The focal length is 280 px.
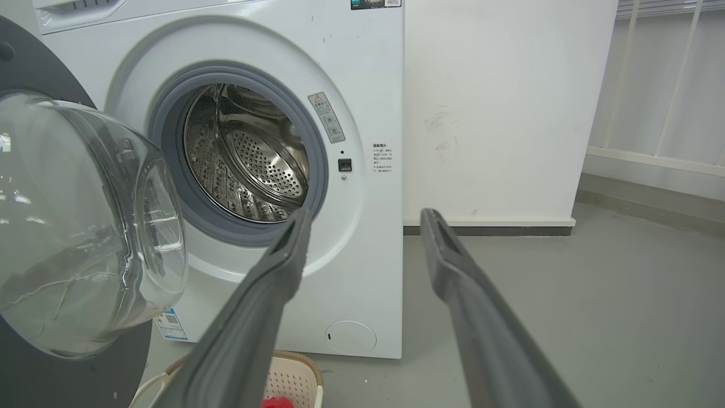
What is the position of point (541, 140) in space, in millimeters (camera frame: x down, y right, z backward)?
(-214, 637, -968)

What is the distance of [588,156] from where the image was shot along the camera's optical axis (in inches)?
56.49

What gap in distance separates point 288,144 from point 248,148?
13.4cm

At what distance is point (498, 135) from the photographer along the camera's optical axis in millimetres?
978

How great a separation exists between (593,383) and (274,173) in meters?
0.983

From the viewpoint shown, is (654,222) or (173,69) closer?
(173,69)

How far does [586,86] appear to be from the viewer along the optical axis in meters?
0.885

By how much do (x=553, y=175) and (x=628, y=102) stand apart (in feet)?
2.320

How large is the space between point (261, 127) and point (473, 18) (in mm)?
727

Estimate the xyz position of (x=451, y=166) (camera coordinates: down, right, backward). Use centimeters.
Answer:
(-12.9, 34.4, -104.2)

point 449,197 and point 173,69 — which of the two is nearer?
point 173,69

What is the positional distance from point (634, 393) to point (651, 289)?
0.425 meters

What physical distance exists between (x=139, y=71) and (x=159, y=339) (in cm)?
69.4

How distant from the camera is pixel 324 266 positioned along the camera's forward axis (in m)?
0.546

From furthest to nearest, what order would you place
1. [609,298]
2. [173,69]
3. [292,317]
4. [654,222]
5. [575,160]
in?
[654,222]
[575,160]
[609,298]
[292,317]
[173,69]

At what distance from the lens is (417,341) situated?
712mm

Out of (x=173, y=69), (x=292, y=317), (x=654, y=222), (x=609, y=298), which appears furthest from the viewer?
(x=654, y=222)

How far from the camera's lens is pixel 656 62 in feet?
3.727

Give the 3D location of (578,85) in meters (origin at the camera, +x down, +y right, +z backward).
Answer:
(-0.376, 0.714, -0.886)

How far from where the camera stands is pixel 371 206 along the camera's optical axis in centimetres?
48.1

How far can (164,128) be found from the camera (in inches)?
19.78

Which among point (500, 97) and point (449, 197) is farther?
point (449, 197)

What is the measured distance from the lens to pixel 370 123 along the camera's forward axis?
16.71 inches
